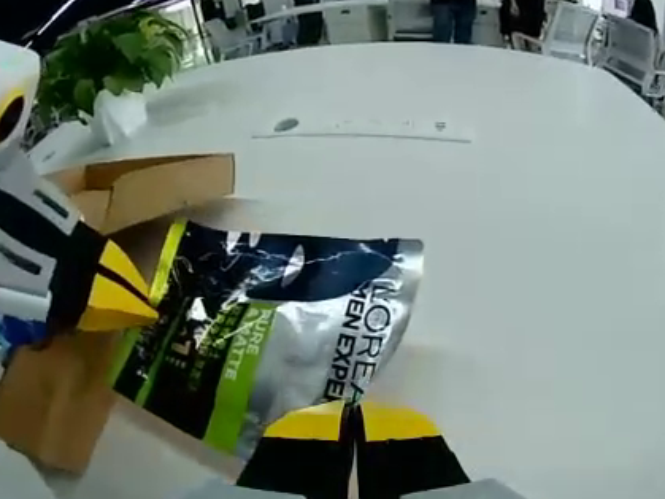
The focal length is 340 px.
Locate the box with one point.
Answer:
[81,358]

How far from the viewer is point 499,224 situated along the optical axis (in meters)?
0.25

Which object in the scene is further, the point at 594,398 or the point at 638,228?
the point at 638,228

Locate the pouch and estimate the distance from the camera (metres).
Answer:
(278, 324), 0.157 metres

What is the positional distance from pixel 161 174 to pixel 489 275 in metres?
0.24

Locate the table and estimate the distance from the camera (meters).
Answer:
(605,231), 0.222 meters

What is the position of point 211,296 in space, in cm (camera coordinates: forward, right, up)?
(18.0, -6.8, -2.6)

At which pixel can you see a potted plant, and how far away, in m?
[116, 59], 0.479 m

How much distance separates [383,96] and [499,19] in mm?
2510

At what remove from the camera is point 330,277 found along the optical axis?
0.16 metres

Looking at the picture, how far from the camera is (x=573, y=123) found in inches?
14.40

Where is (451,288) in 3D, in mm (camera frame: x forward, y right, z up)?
(215, 80, -26)

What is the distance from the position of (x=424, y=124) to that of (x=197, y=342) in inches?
14.18

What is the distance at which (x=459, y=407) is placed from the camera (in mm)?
158

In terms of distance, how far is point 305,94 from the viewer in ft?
1.78

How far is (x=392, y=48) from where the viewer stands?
29.41 inches

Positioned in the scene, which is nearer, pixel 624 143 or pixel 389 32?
pixel 624 143

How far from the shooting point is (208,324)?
16.9 centimetres

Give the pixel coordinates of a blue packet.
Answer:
[2, 334]

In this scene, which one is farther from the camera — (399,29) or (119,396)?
(399,29)

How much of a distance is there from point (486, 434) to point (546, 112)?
461 millimetres

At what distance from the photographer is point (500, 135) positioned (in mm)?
351
